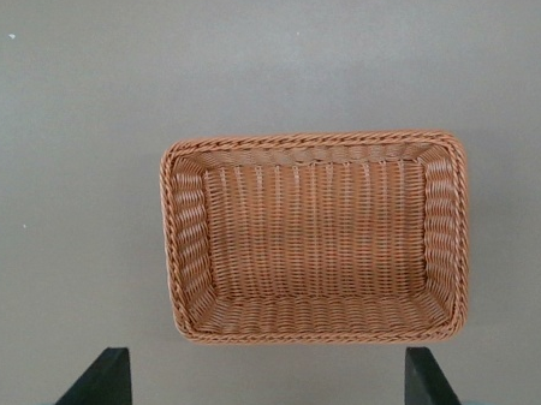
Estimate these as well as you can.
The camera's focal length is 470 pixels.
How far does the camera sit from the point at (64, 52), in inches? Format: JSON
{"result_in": 23.2}
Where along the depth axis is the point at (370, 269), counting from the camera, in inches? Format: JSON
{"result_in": 23.0}
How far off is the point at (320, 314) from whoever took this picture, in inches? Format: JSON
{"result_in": 22.6}
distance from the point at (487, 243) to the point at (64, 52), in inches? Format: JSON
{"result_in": 22.8}
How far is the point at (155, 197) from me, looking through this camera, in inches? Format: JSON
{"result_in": 23.8}
